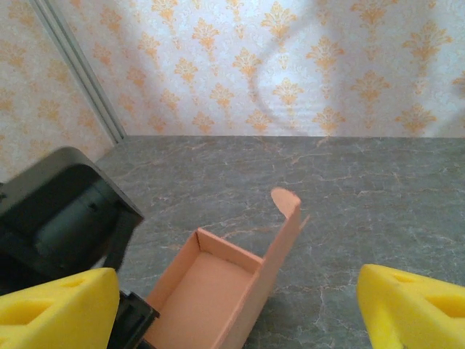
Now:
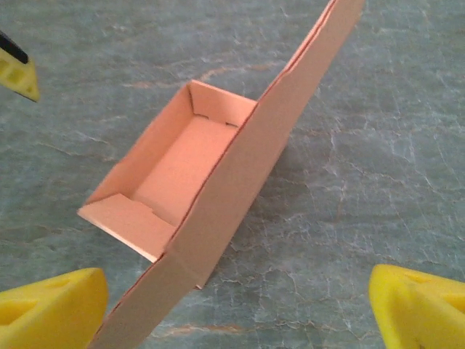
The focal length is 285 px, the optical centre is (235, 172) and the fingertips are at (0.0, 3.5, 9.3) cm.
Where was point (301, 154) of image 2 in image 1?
[295, 310]
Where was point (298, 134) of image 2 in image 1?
[293, 290]
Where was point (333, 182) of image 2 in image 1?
[322, 339]
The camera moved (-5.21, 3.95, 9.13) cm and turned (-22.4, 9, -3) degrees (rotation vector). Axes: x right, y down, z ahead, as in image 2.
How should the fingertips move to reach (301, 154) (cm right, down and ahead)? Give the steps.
In image 1: (295, 310)
Lens distortion: small
Without the rotation = (295, 310) rotated by (22.4, -9, 3) degrees = (242, 189)
Shift in x = 242 − 301 = -59 px
Pixels from centre = 242 − 235 = 7 px
Depth = (focal length × move right − pixels from centre × move ahead) / shift = (285 × (-5.21) − 7 × 9.13) / (-59) = (-1484.85 − 63.91) / (-59) = -1548.76 / (-59) = 26.3 cm
Right of the camera = (x − centre x) × depth / focal length = (301 − 235) × 26.3 / 285 = 6.1 cm
Down from the camera = (y − centre y) × depth / focal length = (154 − 172) × 26.3 / 285 = -1.7 cm
From the fingertips = (right, down, depth) − fingertips = (6.1, -1.7, 26.3) − (0.0, 3.5, 9.3) = (6.1, -5.2, 17.0) cm
If I closed now, would that point be between the fingertips? no
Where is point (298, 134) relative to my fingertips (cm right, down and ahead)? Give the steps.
In image 1: (293, 290)
Lens distortion: small
Without the rotation = (293, 290) rotated by (22.4, -9, 3) degrees = (241, 173)
Shift in x = 241 − 298 = -57 px
Pixels from centre = 241 − 235 = 6 px
Depth = (focal length × move right − pixels from centre × move ahead) / shift = (285 × (-5.21) − 6 × 9.13) / (-57) = (-1484.85 − 54.78) / (-57) = -1539.63 / (-57) = 27.0 cm
Right of the camera = (x − centre x) × depth / focal length = (298 − 235) × 27.0 / 285 = 6.0 cm
Down from the camera = (y − centre y) × depth / focal length = (134 − 172) × 27.0 / 285 = -3.6 cm
From the fingertips = (right, down, depth) − fingertips = (6.0, -3.6, 27.0) − (0.0, 3.5, 9.3) = (6.0, -7.1, 17.7) cm
If I closed now, would that point be between the fingertips? no
